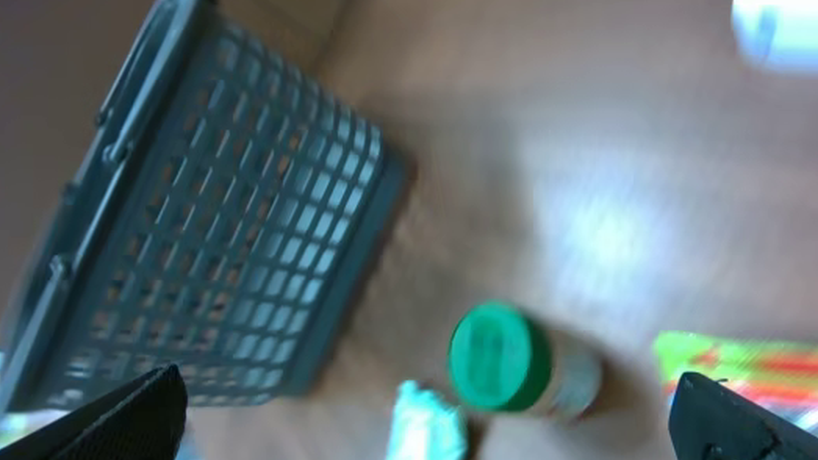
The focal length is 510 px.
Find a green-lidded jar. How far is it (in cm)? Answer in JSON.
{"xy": [524, 370], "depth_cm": 28.7}
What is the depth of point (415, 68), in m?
0.659
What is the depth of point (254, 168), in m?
0.464
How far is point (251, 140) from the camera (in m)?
0.457
